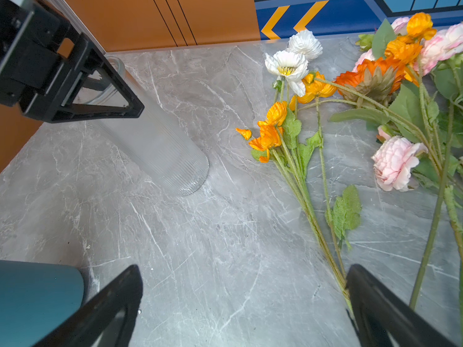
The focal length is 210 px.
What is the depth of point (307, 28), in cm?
50.3
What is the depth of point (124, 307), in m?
0.082
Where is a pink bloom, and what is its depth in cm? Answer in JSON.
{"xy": [396, 160], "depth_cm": 24.5}
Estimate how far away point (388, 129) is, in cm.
28.7
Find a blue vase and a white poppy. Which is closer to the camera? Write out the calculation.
Blue vase: at (16, 298), depth ≈ 23.5 cm
White poppy: at (287, 64), depth ≈ 32.0 cm
Comparison: 23.5 < 32.0
Closer: blue vase
